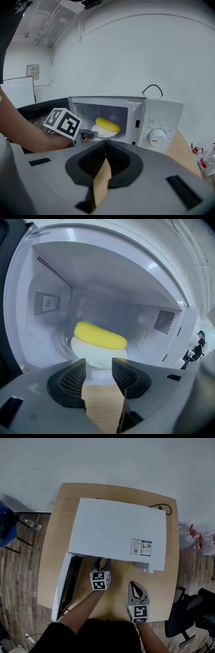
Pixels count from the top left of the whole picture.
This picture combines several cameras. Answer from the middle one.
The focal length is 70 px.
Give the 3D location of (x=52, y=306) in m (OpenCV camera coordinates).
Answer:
(-0.170, -0.066, 0.160)

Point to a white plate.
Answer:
[87, 352]

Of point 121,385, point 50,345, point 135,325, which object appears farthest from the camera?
point 135,325

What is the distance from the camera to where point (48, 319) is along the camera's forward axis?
0.15m

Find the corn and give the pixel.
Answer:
(100,336)

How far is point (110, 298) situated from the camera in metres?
0.31

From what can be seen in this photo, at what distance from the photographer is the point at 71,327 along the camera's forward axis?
0.749 ft

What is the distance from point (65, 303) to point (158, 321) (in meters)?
0.33

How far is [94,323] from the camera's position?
0.31 m

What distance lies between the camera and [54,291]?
5.66 inches

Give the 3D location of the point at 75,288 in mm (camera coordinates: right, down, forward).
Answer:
(-136, -175, 249)

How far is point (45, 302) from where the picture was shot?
12.0 centimetres

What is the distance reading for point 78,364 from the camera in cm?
7.3

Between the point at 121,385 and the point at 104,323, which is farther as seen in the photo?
the point at 104,323

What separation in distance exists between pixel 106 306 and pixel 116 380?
0.963 ft

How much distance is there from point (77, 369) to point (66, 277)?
25.3 cm

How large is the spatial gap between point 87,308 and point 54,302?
14.8cm

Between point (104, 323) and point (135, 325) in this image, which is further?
point (104, 323)

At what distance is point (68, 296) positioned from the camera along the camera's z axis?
0.24 m
